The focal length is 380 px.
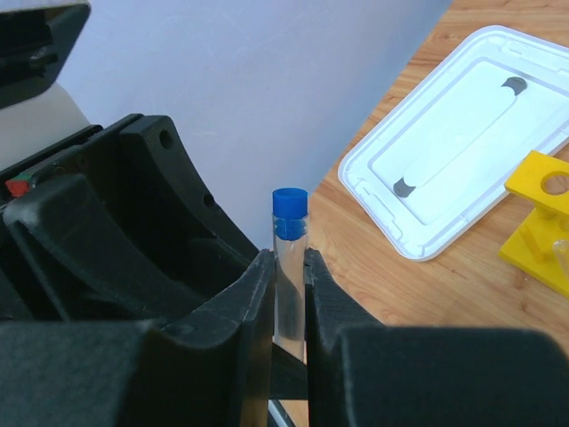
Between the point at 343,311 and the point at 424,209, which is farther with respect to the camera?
the point at 424,209

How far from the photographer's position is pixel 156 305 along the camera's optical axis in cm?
12.8

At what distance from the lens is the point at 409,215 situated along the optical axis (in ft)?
1.513

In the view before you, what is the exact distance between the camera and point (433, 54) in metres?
0.566

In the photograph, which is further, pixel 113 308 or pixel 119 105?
pixel 119 105

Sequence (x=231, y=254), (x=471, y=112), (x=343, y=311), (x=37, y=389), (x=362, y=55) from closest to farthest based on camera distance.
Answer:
1. (x=37, y=389)
2. (x=343, y=311)
3. (x=231, y=254)
4. (x=471, y=112)
5. (x=362, y=55)

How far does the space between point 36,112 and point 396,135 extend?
1.549 feet

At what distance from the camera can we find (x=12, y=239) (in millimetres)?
119

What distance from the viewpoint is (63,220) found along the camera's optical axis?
0.368 feet

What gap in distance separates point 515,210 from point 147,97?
446 millimetres

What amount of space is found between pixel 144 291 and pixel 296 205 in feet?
0.188

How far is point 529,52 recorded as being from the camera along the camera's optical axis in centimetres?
44.6

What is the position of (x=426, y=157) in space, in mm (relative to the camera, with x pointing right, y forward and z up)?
(185, 486, 73)

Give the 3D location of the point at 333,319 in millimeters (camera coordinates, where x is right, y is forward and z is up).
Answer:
(11, 81, -23)

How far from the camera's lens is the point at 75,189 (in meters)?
0.117

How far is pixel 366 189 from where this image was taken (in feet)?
1.731

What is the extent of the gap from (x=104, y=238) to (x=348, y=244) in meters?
0.417
